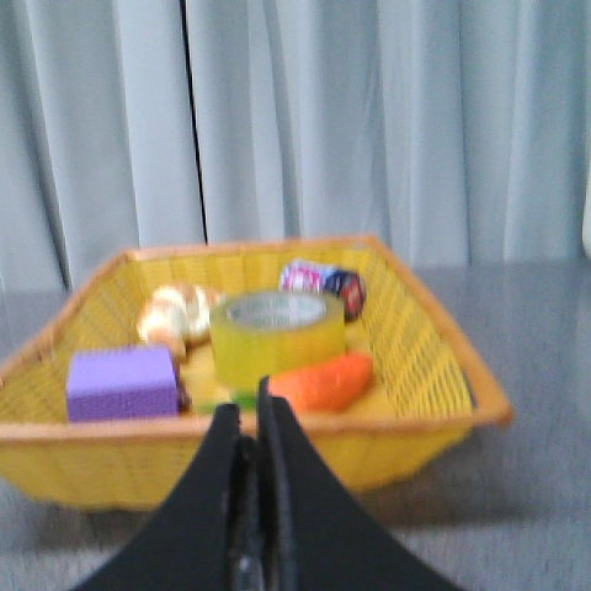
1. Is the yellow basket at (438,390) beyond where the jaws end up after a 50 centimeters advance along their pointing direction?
No.
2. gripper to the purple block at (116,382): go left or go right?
Pretty sure it's left.
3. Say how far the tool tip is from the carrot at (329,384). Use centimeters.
approx 28.6 centimeters
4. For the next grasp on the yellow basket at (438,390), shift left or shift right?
Confirmed: right.
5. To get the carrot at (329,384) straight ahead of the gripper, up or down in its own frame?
In gripper coordinates, pointing straight at the carrot at (329,384) requires the gripper to move down.
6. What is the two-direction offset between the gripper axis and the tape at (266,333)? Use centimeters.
To line the gripper up with the tape at (266,333) in its own frame, it should move 1.3 centimeters to the right and 12.2 centimeters down.
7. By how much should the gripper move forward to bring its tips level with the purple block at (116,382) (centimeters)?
Around 20.4 centimeters forward.
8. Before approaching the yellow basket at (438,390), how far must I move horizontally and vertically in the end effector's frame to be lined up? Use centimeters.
Move 11.1 centimeters to the right and 11.5 centimeters down.
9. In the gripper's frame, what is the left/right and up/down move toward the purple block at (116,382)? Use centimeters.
In the gripper's own frame, pointing the fingers straight at the purple block at (116,382) calls for a shift of 7.6 centimeters to the left and 10.4 centimeters down.
